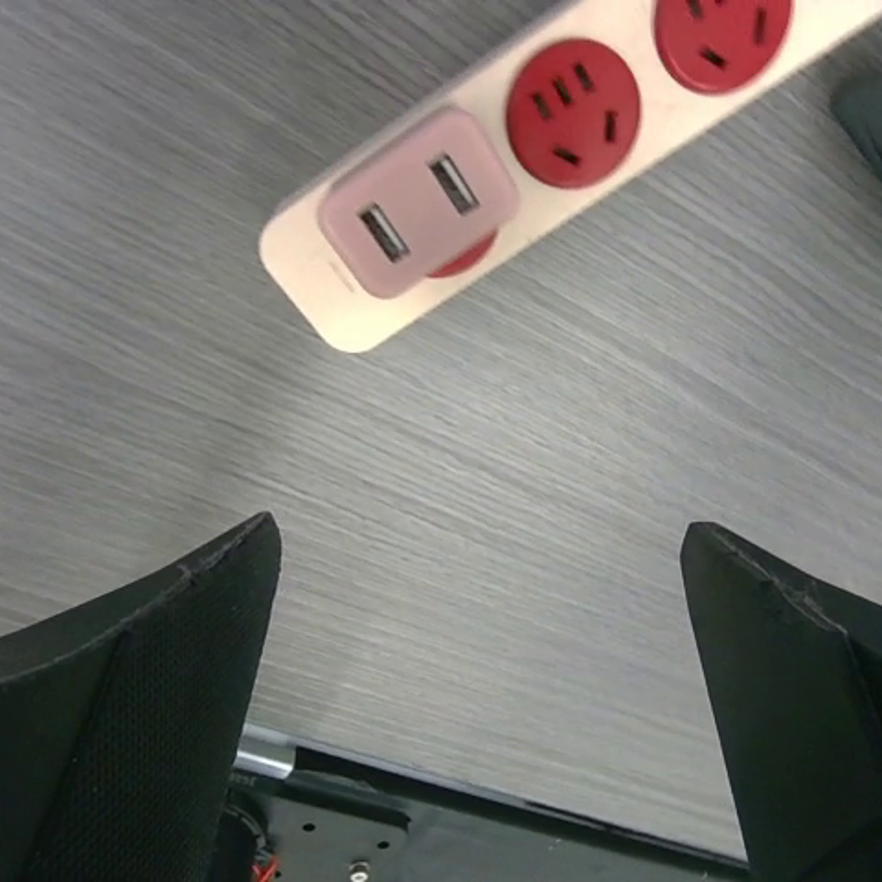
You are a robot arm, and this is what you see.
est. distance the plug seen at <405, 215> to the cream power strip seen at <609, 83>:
3 inches
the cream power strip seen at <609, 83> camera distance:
7 inches
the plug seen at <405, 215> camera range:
6 inches
